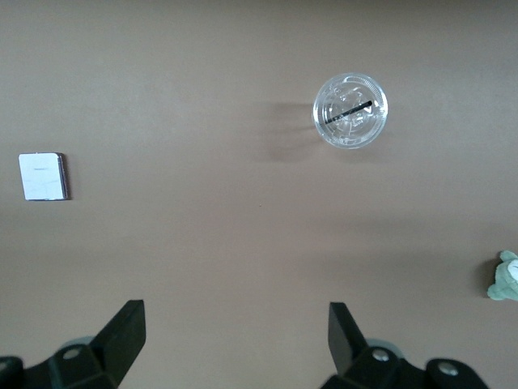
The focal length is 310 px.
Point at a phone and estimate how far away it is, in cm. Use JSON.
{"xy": [42, 177], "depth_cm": 56.1}
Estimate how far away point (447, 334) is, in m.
0.610
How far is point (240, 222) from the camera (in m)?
0.584
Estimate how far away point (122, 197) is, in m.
0.582
